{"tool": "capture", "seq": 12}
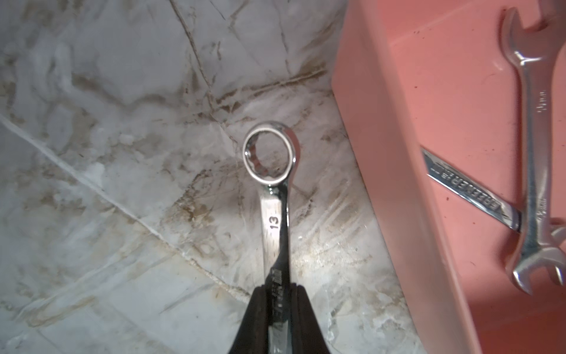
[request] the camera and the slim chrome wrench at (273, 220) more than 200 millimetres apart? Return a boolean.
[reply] False
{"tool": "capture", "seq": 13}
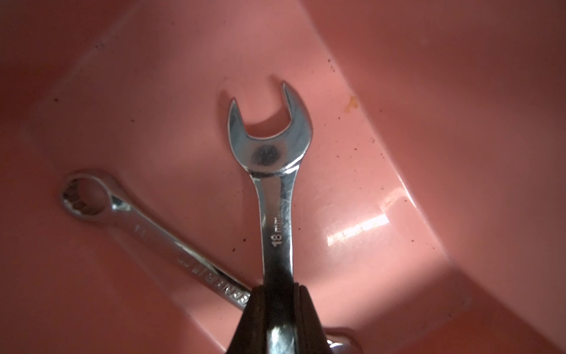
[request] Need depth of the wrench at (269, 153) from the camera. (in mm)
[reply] ~83 millimetres
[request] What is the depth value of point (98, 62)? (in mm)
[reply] ~78 millimetres
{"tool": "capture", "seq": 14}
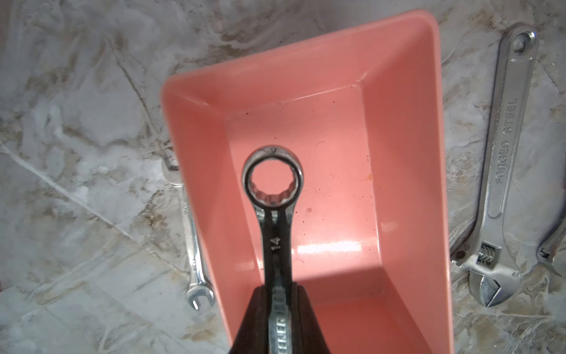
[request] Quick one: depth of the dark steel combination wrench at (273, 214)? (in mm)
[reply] ~79 millimetres
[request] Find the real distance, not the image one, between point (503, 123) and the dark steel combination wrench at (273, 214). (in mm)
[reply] ~238 millimetres
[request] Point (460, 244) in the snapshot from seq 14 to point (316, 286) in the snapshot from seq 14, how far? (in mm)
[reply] ~158 millimetres
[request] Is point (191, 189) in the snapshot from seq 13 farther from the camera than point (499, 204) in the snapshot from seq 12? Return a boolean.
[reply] False
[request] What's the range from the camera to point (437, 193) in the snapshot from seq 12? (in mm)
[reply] ~136 millimetres
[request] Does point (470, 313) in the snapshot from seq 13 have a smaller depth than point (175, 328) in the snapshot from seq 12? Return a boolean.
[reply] True
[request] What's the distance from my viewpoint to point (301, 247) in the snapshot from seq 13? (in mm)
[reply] ~97 millimetres
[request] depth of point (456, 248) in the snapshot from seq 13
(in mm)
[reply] ~95 millimetres
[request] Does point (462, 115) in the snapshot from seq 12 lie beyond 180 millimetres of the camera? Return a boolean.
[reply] False
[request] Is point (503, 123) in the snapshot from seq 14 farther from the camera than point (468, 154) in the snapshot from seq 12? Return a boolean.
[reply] True
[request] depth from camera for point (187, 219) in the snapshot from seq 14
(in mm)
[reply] ~216 millimetres
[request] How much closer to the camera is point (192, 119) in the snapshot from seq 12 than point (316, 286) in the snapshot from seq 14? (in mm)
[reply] 80 millimetres
